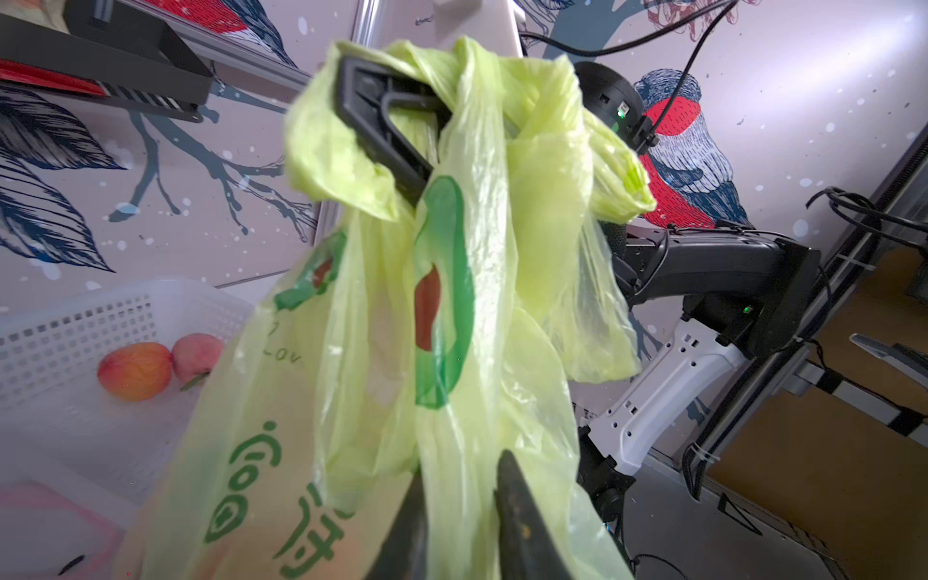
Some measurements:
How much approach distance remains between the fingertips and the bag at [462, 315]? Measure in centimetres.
approx. 0.6 centimetres
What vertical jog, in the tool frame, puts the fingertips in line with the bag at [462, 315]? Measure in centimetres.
up 4.5 centimetres
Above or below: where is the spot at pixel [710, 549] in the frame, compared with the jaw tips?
below
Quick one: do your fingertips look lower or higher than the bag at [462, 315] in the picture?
lower
